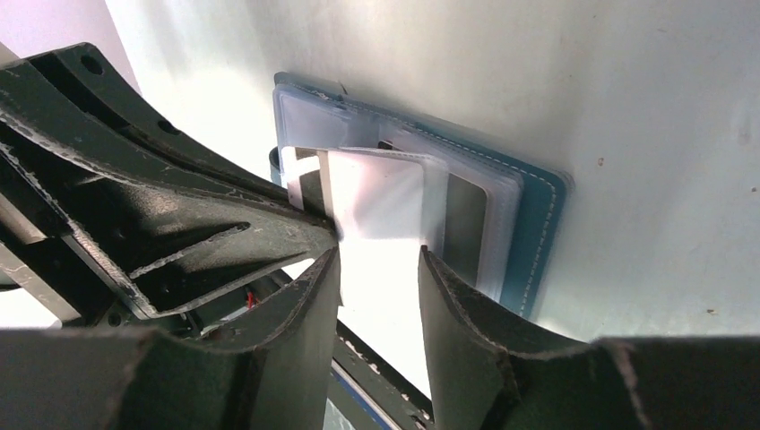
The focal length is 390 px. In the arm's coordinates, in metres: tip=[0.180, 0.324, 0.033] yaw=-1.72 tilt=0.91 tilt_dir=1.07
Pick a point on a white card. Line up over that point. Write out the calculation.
White card: pixel (380, 202)
Where the gripper would land: (396, 249)
Error right in the image ≈ -0.007 m
Error up in the image ≈ 0.019 m
Image right, in the arm's axes = (cos(yaw), sin(yaw)) = (cos(-1.72), sin(-1.72)) = (-0.149, -0.989)
Image up, in the arm's axes = (-sin(yaw), cos(yaw)) = (0.989, -0.149)
Move = error right * image right + error up * image up = -0.007 * (-0.149, -0.989) + 0.019 * (0.989, -0.149) = (0.020, 0.004) m
Target = tip + move = (0.180, 0.324) + (0.020, 0.004) = (0.200, 0.328) m
Distance to move = sqrt(0.020^2 + 0.004^2) = 0.02040 m
Lined up already (within 0.02 m)? 0.02040 >= 0.02, so no
